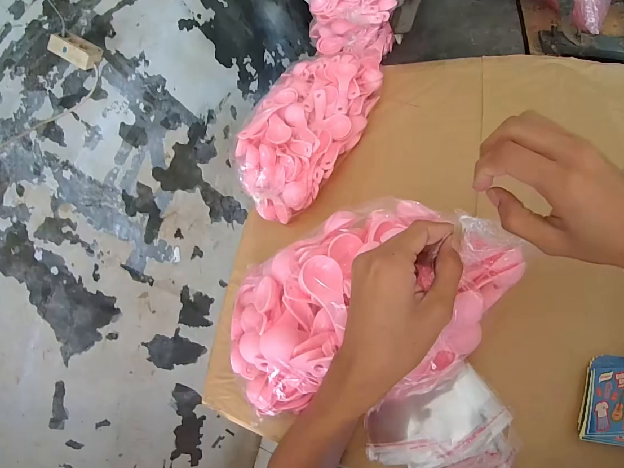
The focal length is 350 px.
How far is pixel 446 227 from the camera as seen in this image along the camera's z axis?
0.23 metres

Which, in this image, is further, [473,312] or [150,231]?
[150,231]

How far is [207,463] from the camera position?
1058mm

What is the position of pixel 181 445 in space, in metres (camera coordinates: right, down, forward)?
(-0.478, 0.710, 0.971)

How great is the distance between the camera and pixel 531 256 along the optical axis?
26.3cm

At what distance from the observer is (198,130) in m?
1.01

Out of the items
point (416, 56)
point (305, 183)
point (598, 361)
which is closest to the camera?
point (598, 361)

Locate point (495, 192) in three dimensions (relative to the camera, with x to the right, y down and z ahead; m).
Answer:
(0.119, -0.029, 0.203)

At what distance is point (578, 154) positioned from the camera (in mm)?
147

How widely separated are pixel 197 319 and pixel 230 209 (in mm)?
372

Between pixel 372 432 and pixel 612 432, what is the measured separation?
0.776ft

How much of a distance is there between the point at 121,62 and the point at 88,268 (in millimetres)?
549

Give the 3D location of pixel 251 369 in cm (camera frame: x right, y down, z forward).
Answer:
(-6.9, 14.6, 35.4)

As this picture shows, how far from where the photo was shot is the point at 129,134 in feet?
2.71

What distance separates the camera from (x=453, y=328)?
0.27 metres

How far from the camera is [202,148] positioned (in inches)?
40.17

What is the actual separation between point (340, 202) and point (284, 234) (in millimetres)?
91

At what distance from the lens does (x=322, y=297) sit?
28.8 cm

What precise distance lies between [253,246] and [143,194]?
0.55m

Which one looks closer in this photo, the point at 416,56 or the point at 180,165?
the point at 416,56

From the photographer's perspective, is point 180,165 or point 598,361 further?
point 180,165

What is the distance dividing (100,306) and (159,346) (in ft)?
0.77

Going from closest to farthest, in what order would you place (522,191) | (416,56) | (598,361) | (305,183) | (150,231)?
1. (522,191)
2. (598,361)
3. (305,183)
4. (416,56)
5. (150,231)
